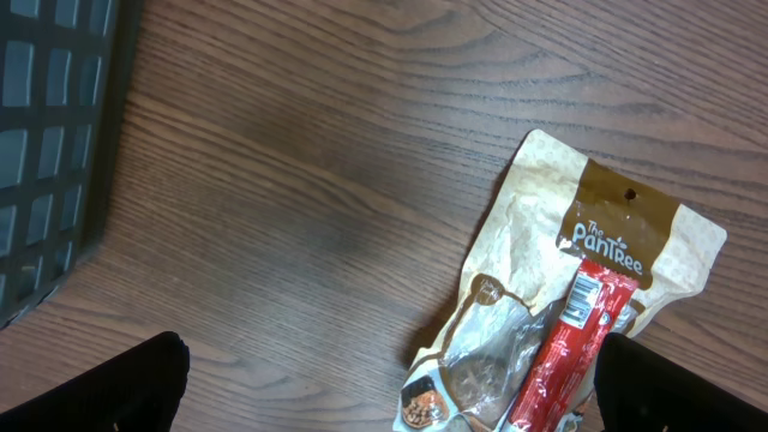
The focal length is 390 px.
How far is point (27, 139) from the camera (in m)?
0.174
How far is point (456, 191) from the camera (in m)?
0.263
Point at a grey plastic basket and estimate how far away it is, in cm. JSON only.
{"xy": [67, 37], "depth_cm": 18.0}
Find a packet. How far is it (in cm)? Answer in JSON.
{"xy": [574, 214], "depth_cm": 24.9}
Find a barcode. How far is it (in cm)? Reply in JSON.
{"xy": [585, 289], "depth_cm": 24.8}
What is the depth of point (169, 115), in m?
0.255
